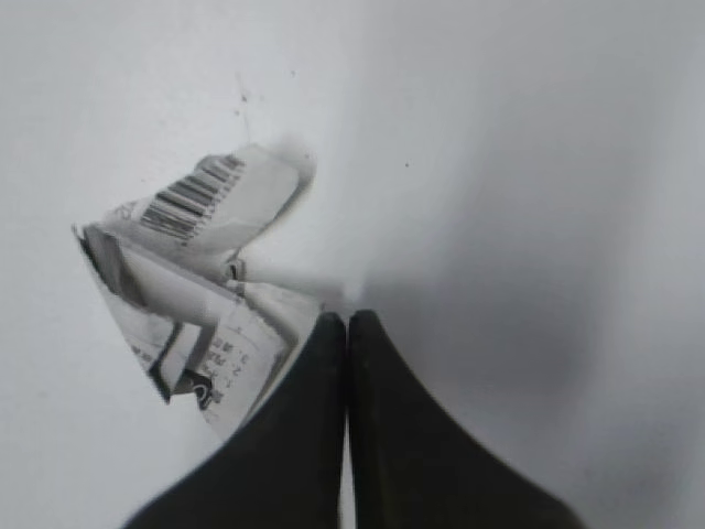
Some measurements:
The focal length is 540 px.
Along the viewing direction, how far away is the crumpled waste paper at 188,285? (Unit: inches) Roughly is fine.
6in
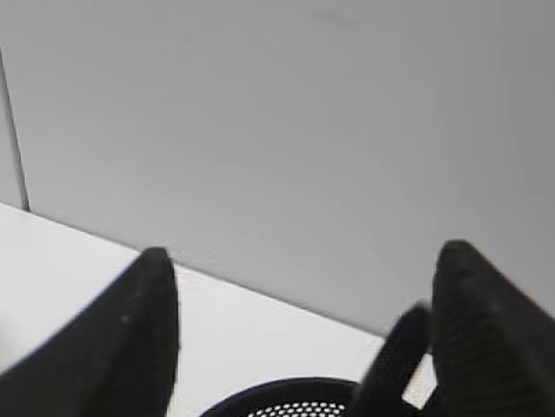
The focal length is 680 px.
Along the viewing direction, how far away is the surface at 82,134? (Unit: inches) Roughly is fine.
15in
